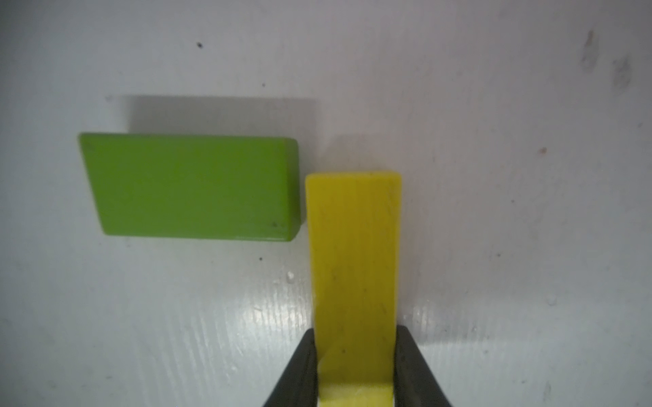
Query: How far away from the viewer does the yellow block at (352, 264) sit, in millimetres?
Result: 74 millimetres
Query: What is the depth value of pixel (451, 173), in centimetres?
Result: 8.0 centimetres
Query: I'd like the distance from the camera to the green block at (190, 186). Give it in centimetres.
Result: 6.8 centimetres
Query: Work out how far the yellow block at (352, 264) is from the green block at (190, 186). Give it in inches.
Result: 2.2 inches
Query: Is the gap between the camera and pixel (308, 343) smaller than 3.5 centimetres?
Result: no
